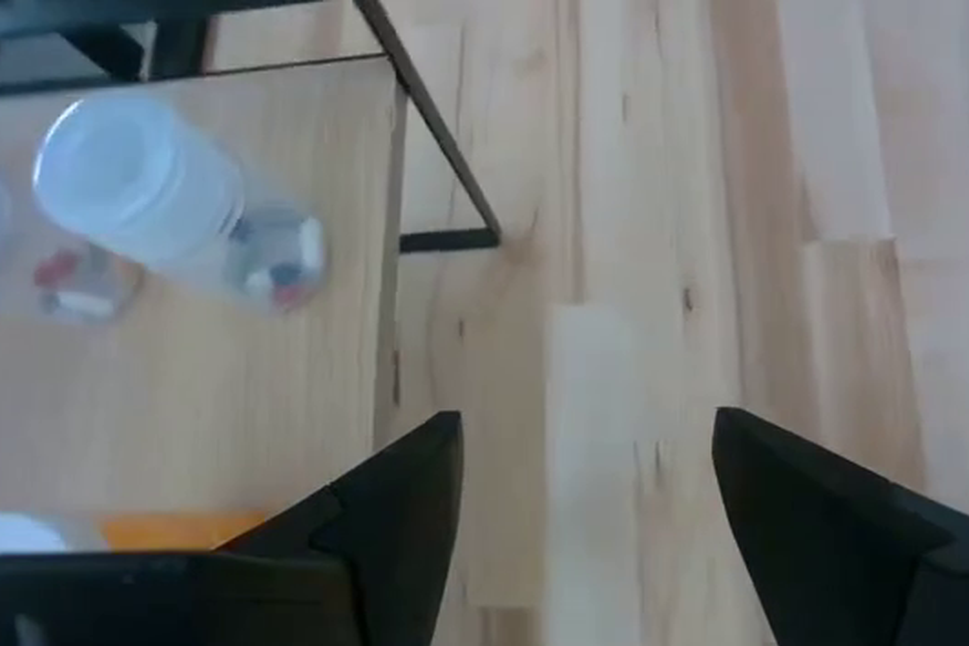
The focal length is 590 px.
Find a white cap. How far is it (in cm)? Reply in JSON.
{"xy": [135, 183], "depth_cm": 11.8}
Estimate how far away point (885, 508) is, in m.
0.07
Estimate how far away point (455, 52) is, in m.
0.36
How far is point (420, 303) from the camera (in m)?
0.33
